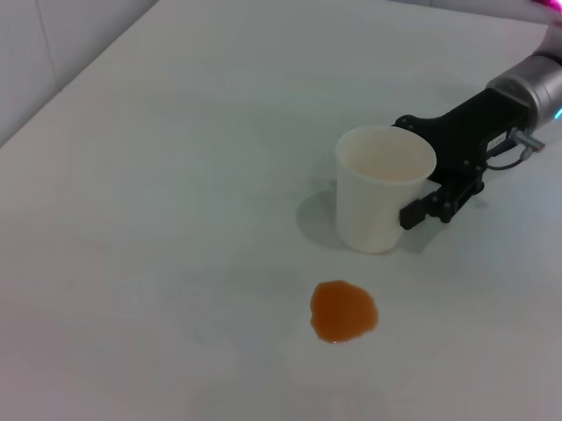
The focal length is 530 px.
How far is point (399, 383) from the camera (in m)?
0.347
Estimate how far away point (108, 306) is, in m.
0.373
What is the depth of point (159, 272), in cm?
39.8
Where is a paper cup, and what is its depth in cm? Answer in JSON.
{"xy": [382, 188], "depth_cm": 37.4}
